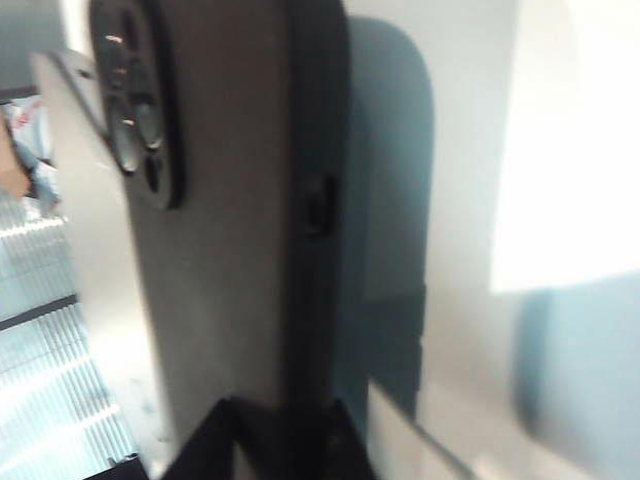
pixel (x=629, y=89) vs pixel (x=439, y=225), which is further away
pixel (x=439, y=225)
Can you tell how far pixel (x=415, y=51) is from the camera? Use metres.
0.068 meters
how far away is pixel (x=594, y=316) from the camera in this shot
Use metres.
0.061 meters
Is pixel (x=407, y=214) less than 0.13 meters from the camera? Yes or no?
yes
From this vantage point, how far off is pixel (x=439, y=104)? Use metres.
0.067 meters
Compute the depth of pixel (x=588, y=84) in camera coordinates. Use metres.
0.051 meters
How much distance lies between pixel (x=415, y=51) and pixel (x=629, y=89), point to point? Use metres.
0.029 meters
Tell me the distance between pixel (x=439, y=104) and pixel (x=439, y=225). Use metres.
0.019 meters
